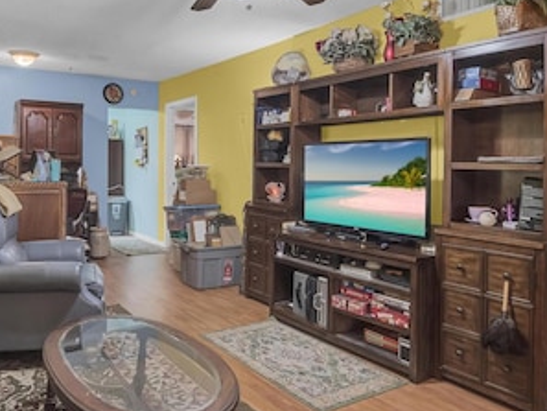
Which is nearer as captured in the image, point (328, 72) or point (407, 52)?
point (407, 52)

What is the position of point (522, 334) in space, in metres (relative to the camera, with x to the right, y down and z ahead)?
(1.21, 0.62, 2.60)

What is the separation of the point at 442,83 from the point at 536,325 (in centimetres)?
138

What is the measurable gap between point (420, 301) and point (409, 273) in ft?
0.54

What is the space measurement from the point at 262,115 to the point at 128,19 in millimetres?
1455

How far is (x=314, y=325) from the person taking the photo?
356cm

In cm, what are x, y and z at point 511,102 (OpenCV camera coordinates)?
(124, -56, 266)

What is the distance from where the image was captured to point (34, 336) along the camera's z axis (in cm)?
285

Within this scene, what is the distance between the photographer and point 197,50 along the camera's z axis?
16.2ft

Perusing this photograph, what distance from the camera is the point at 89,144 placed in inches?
249

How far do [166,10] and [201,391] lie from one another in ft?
9.45

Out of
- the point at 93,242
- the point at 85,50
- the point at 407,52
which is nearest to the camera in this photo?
the point at 407,52

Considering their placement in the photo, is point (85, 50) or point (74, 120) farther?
point (74, 120)

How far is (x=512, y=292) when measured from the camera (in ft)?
8.63

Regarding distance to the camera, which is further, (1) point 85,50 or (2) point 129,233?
(2) point 129,233

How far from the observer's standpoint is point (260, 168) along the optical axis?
4476 mm

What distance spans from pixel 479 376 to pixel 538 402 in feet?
1.00

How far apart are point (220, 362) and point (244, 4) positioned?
2657 mm

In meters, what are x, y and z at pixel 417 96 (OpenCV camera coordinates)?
(0.90, -0.71, 3.15)

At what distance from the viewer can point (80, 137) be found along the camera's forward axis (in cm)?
606

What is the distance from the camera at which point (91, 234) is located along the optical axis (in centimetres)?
595

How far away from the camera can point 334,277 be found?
11.2ft

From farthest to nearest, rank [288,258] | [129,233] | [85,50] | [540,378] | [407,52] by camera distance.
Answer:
[129,233] → [85,50] → [288,258] → [407,52] → [540,378]
